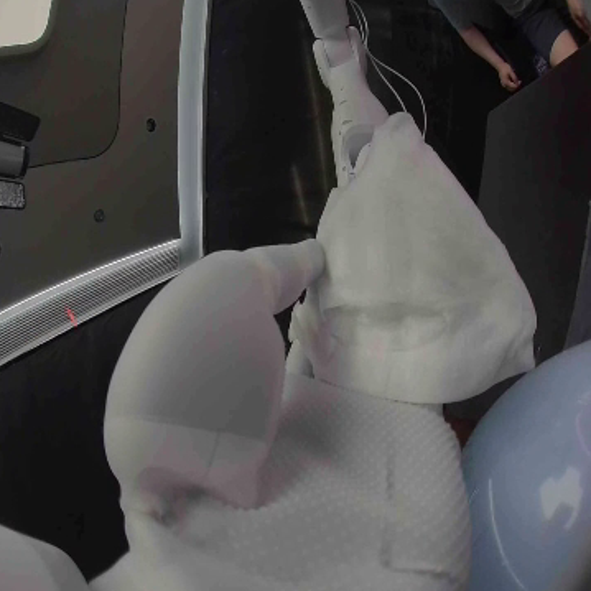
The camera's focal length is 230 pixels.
Q1. Compute the depth of the surface at (x=221, y=163) in camera coordinates. (Unit: mm) Number only.
A1. 1364

Q2. If you measured straight from the surface at (x=112, y=155) to the surface at (x=167, y=218) with a ruler, what would you get in mm? Number only.
A2. 506

Q3. How far does the surface at (x=223, y=206) lie from the point of view of this shot in mm? Number only.
A3. 1467

Q4. Where along the depth axis is the surface at (x=120, y=255), counting from the camera in mm? Number only.
A4. 1100

Q5. Tell me the distance between the camera and the surface at (x=315, y=158). (Unit: mm) Number only.
A5. 1139

Q6. Could you estimate how far the surface at (x=316, y=160) is from the camera in mm? Number only.
A6. 1139

Q7. The surface at (x=167, y=218) is less than 3000 mm from camera, true? True or false?
A7. True

Q8. How far from the camera would you say the surface at (x=112, y=155) is in mm? Number only.
A8. 859

